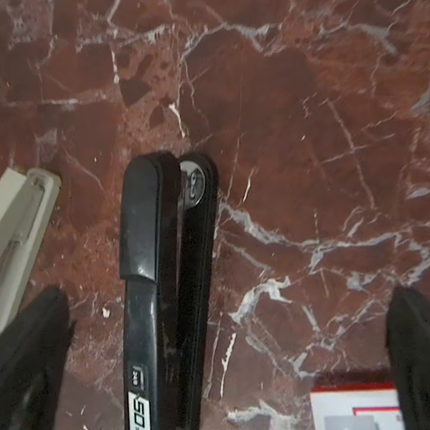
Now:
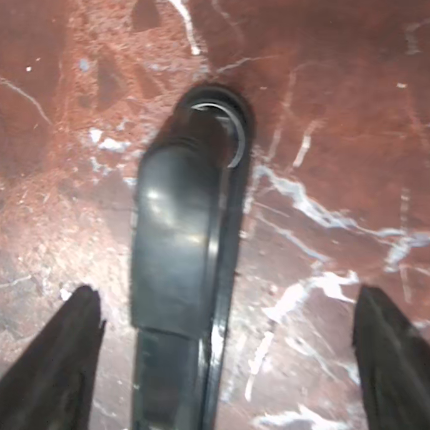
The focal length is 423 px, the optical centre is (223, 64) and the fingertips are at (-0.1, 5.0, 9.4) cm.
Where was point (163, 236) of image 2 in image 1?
[135, 204]
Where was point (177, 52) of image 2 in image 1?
[173, 137]
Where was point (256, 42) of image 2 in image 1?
[216, 124]
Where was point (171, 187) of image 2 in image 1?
[139, 180]
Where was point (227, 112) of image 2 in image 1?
[199, 168]
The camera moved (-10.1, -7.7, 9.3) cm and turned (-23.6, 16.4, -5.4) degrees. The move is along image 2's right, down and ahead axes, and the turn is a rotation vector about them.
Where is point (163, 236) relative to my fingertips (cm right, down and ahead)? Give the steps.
Same point in image 1: (135, 204)
Lens distortion: small
With the camera's turn undone = (135, 204) rotated by (23.6, -16.4, 5.4) degrees = (-3, 14)
Parallax in y = 14 - 236 = -222 px
Pixels from centre = 14 - 64 = -50 px
Depth = (focal length * move down - pixels from centre * move ahead) / parallax = (423 * (-7.7) - (-50) * 9.3) / (-222) = (-3257.1 - (-465)) / (-222) = -2792.1 / (-222) = 12.6 cm
Right of the camera: about -1.8 cm
Down from the camera: about 4.8 cm
From the fingertips = (right, down, depth) - fingertips = (-1.8, 4.8, 12.6) - (-0.1, 5.0, 9.4) = (-1.7, -0.2, 3.2) cm
If I closed now, would that point be between the fingertips? no
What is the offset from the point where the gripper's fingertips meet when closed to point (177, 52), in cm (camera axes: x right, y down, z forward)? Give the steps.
Same point in image 1: (173, 137)
Lens distortion: small
With the camera's turn undone = (173, 137) rotated by (23.6, -16.4, 5.4) degrees = (40, -54)
Parallax in x = 40 - 177 = -137 px
Pixels from centre = 40 - 223 = -183 px
Depth = (focal length * move right - pixels from centre * move ahead) / parallax = (423 * (-10.1) - (-183) * 9.3) / (-137) = (-4272.3 - (-1701.9)) / (-137) = -2570.4 / (-137) = 18.8 cm
Right of the camera = (x - centre x) * depth / focal length = (177 - 223) * 18.8 / 423 = -2.0 cm
Down from the camera = (y - centre y) * depth / focal length = (52 - 64) * 18.8 / 423 = -0.5 cm
From the fingertips = (right, down, depth) - fingertips = (-2.0, -0.5, 18.8) - (-0.1, 5.0, 9.4) = (-1.9, -5.5, 9.4) cm
If I closed now, would that point be between the fingertips? no
